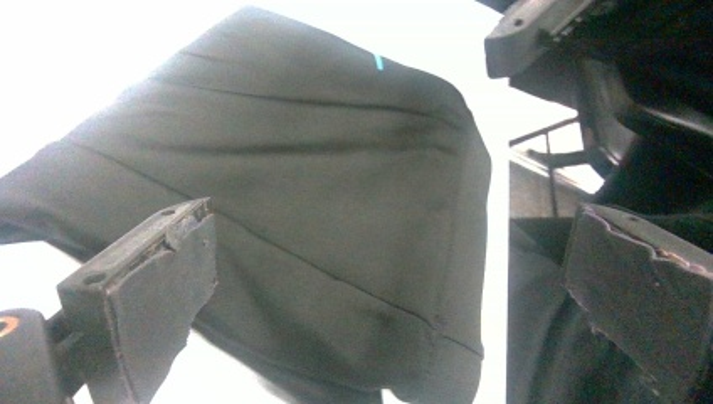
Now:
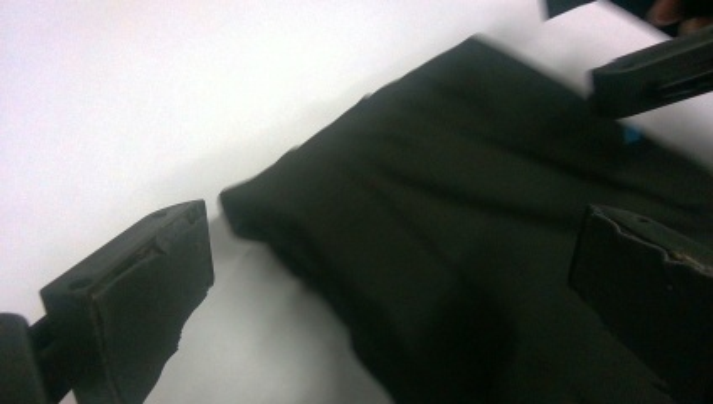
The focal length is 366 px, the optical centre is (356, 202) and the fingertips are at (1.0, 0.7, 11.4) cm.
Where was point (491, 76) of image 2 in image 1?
[262, 38]
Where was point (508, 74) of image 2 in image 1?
[283, 34]
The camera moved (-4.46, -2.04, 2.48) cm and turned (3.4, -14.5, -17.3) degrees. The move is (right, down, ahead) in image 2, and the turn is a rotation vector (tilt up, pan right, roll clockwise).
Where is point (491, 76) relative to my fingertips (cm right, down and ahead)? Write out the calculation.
Match in image 1: (262, 38)
Lens distortion: small
With the camera's turn undone = (262, 38) rotated by (-3.4, 14.5, 17.3) degrees = (404, 60)
Disparity in x = 404 - 491 = -87 px
Pixels from centre = 404 - 356 = 48 px
Depth = (focal length × move right - pixels from centre × move ahead) / disparity = (366 × (-4.46) - 48 × 2.48) / (-87) = (-1632.36 - 119.04) / (-87) = -1751.4 / (-87) = 20.1 cm
Right of the camera = (x - centre x) × depth / focal length = (491 - 356) × 20.1 / 366 = 7.4 cm
Down from the camera = (y - centre y) × depth / focal length = (76 - 202) × 20.1 / 366 = -6.9 cm
Offset = (right, down, depth) - fingertips = (7.4, -6.9, 20.1) - (1.0, 0.7, 11.4) = (6.4, -7.6, 8.7) cm
Between the fingers? no
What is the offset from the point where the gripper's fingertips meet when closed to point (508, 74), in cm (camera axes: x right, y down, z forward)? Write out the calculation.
Match in image 1: (283, 34)
Lens distortion: small
With the camera's turn undone = (283, 34) rotated by (-3.4, 14.5, 17.3) degrees = (424, 60)
Disparity in x = 424 - 508 = -84 px
Pixels from centre = 424 - 356 = 68 px
Depth = (focal length × move right - pixels from centre × move ahead) / disparity = (366 × (-4.46) - 68 × 2.48) / (-84) = (-1632.36 - 168.64) / (-84) = -1801 / (-84) = 21.4 cm
Right of the camera = (x - centre x) × depth / focal length = (508 - 356) × 21.4 / 366 = 8.9 cm
Down from the camera = (y - centre y) × depth / focal length = (74 - 202) × 21.4 / 366 = -7.5 cm
Offset = (right, down, depth) - fingertips = (8.9, -7.5, 21.4) - (1.0, 0.7, 11.4) = (7.9, -8.2, 10.0) cm
Between the fingers? no
